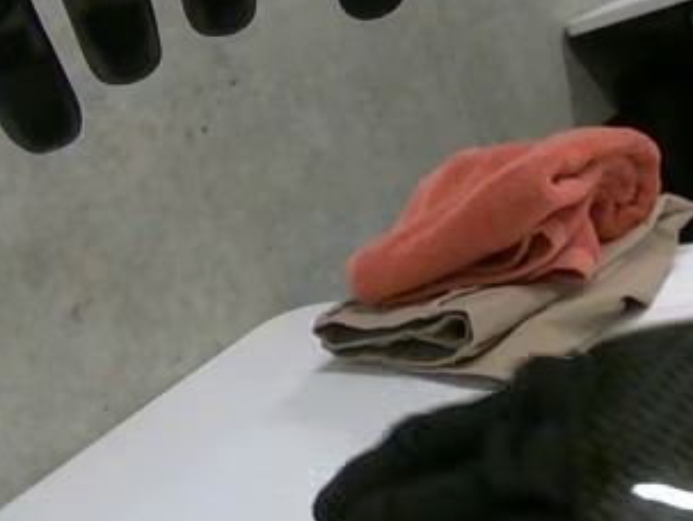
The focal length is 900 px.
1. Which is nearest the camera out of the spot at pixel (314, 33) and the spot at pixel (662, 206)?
The spot at pixel (662, 206).
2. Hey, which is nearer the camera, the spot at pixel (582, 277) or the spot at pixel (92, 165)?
The spot at pixel (582, 277).
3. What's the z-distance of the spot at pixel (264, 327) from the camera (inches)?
36.8 inches.
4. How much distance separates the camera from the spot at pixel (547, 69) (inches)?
63.6 inches.
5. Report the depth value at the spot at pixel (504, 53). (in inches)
58.6 inches.
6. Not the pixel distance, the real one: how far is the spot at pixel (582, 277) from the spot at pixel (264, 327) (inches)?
17.0 inches.
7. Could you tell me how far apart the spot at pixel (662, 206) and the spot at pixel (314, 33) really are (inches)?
22.6 inches.
